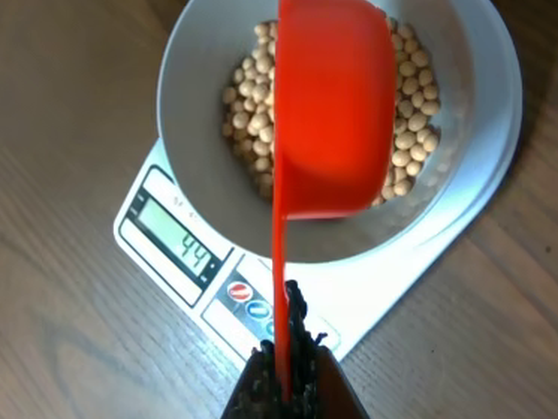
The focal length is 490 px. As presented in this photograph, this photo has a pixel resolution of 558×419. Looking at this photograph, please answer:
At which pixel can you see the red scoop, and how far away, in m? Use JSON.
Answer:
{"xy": [329, 96], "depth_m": 0.116}

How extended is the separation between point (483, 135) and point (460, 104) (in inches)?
1.15

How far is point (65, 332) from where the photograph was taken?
34.1 cm

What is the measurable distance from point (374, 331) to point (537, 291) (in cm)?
8.2

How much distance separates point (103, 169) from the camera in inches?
12.40

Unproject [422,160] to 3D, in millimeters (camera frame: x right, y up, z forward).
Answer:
(59, 20, 199)

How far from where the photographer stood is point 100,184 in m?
0.317

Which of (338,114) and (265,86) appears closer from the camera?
(338,114)

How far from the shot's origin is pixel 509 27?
8.73 inches

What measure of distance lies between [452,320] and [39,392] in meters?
0.299

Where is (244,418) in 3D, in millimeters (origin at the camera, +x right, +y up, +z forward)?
(-5, -31, 71)

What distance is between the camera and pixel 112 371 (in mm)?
328

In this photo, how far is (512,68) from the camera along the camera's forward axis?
194 millimetres

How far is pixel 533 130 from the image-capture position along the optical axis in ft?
0.727

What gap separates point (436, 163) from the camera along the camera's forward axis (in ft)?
0.621

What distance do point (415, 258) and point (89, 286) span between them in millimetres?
221

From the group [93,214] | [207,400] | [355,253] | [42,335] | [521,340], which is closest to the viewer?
[355,253]

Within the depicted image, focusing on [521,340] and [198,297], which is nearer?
[521,340]
